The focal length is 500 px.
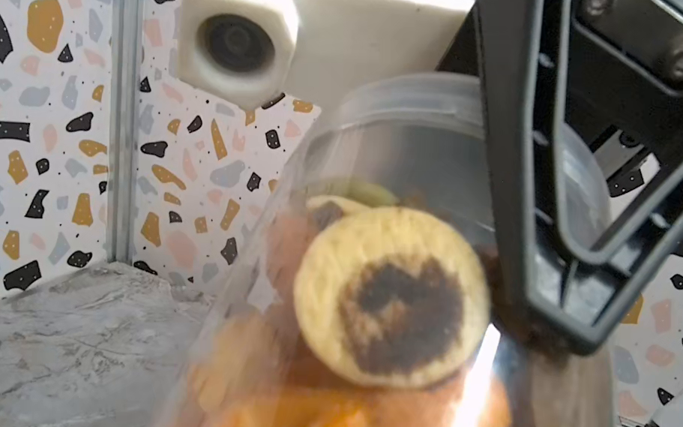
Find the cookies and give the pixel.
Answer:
[393, 297]

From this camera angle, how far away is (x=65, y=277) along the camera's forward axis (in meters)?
0.747

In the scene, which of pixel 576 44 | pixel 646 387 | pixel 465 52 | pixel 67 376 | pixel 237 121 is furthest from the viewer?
pixel 237 121

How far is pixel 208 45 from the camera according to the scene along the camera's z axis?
14.8cm

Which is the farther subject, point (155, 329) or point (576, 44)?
point (155, 329)

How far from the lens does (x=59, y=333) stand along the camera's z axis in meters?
0.615

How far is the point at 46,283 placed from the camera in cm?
74.4

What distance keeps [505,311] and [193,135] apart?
0.775m

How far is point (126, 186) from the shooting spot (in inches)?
32.82

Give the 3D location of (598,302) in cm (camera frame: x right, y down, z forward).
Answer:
(4.1, 1.3, 7.8)

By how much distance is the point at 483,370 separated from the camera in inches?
2.70

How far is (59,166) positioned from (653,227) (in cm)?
79.3

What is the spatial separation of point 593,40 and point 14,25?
0.716 m

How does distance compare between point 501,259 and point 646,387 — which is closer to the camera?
point 501,259

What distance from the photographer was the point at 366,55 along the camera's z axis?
0.150 meters

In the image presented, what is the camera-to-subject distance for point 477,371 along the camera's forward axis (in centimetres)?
6.8

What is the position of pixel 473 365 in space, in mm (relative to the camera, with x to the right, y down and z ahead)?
(18, 20, 69)
